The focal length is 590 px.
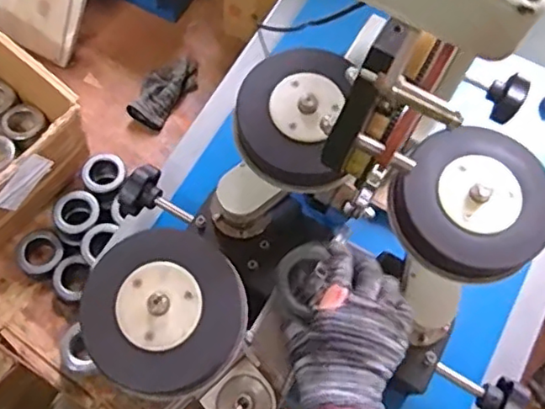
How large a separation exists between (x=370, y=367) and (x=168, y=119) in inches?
26.04

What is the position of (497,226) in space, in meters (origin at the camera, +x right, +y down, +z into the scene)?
(0.192, 0.017, 0.525)

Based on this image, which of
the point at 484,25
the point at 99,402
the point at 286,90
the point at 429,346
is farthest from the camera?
the point at 99,402

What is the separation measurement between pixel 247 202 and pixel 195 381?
20.3 cm

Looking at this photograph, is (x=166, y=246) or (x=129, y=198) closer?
(x=166, y=246)

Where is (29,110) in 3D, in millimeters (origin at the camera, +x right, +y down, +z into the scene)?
(-416, -160, 968)

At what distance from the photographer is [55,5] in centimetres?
100.4

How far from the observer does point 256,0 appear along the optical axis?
3.245 ft

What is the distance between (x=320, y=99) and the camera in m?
0.552

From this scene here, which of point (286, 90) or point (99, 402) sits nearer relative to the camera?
point (286, 90)

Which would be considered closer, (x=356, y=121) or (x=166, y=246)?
(x=356, y=121)

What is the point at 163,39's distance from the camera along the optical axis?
109.0 cm

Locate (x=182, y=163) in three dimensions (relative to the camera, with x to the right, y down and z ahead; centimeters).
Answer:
(-12.0, -5.5, 77.6)

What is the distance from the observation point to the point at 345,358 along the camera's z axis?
0.500 meters

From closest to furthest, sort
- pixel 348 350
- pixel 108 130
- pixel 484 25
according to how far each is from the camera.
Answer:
pixel 484 25, pixel 348 350, pixel 108 130

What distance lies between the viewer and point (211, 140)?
774 mm

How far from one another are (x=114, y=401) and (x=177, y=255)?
0.413 metres

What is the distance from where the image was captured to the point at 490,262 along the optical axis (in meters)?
0.519

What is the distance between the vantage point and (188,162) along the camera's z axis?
30.50 inches

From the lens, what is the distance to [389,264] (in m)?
0.680

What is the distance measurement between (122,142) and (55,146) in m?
0.194

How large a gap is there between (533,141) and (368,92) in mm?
475

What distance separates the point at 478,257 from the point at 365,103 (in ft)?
0.596
